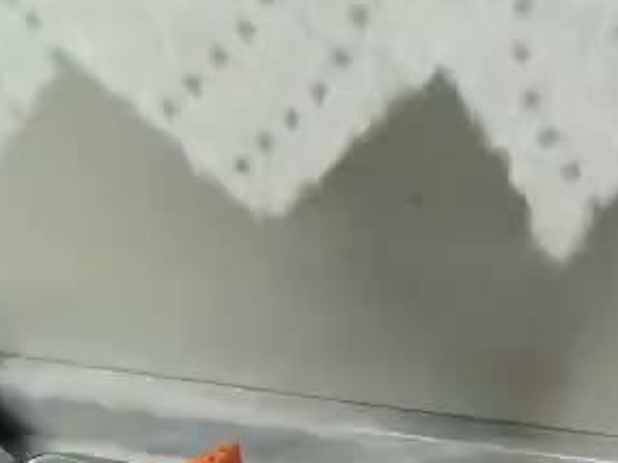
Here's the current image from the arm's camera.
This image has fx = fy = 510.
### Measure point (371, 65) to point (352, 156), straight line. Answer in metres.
0.046 metres

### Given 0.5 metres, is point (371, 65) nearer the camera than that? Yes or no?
Yes

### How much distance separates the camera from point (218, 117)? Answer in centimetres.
28.6 centimetres

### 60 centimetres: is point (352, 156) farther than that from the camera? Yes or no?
No

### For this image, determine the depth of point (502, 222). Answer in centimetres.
26.1 centimetres

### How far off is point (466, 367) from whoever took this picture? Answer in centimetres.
34.2 centimetres

